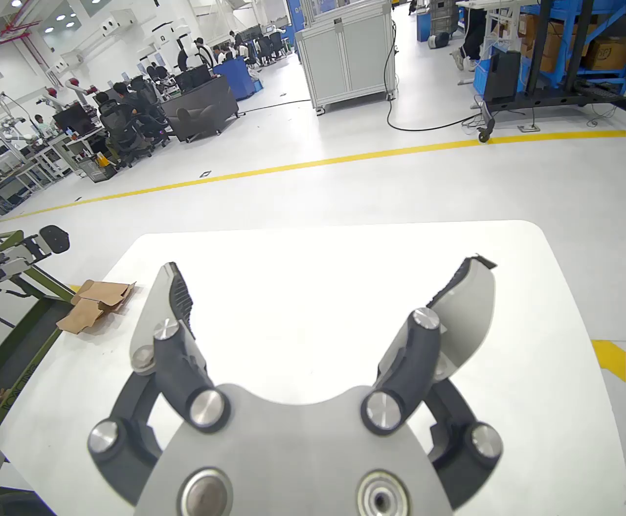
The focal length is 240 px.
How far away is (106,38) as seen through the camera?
478.0 cm

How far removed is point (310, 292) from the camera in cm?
42.5

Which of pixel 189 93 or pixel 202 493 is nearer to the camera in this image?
pixel 202 493

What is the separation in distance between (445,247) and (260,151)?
2.506m

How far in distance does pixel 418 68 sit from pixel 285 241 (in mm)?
3873

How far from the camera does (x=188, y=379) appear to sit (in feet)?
0.218

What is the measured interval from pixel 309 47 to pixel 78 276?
292.4 centimetres

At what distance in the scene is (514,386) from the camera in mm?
249

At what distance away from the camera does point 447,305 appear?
79mm

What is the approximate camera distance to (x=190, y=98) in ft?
9.570

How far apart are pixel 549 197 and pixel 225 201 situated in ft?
7.172

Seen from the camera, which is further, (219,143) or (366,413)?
(219,143)

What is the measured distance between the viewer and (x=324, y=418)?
53 mm

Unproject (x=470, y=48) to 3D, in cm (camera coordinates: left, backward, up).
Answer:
(-198.0, -253.3, 232.8)

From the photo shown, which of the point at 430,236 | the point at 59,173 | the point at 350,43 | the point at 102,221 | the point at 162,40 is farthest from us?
the point at 59,173

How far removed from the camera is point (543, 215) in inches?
41.55

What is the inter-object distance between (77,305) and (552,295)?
0.929m

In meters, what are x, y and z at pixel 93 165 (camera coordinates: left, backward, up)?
(3.063, -3.258, 1.143)

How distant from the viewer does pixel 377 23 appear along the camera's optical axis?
6.566 ft

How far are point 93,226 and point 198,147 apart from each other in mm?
1658

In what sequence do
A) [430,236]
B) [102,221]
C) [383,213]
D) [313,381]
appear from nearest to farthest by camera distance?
[313,381], [430,236], [383,213], [102,221]

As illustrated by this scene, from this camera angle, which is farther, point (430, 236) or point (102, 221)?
point (102, 221)

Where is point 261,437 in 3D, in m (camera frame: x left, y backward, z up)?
(0.010, -0.051, -0.044)
